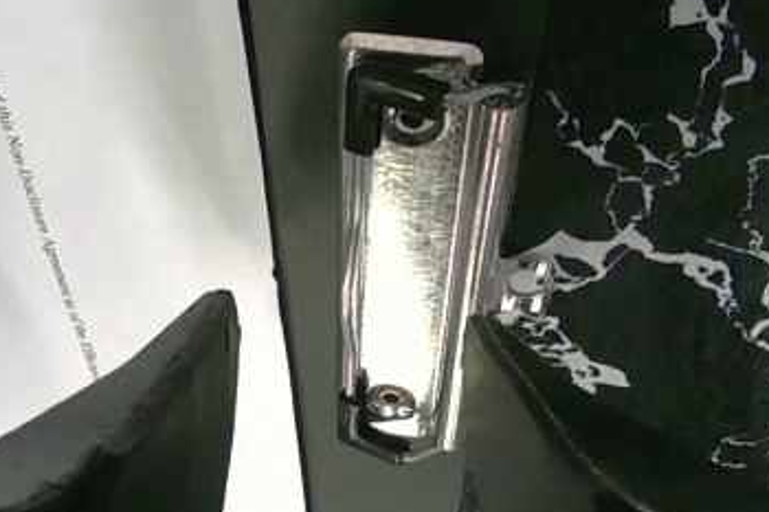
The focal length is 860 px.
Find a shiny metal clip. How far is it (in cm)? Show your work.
Pixel: (420, 256)
Endpoints: (341, 249), (497, 249)
Apparent size = 497 - 341 = 156 px
Real size ~ 2.9 cm
Depth = focal length * real size / apparent size = 860 * 2.9 / 156 = 16.0 cm
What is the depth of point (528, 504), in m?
0.094
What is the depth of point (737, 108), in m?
0.132
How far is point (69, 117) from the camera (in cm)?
15.5
